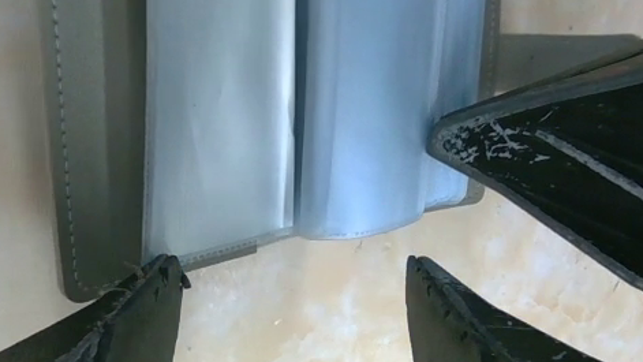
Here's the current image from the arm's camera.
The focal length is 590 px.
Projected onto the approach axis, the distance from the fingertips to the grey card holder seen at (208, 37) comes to 41mm.
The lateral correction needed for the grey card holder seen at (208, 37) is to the left.
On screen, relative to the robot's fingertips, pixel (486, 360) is lower.
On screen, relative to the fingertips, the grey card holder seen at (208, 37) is higher.
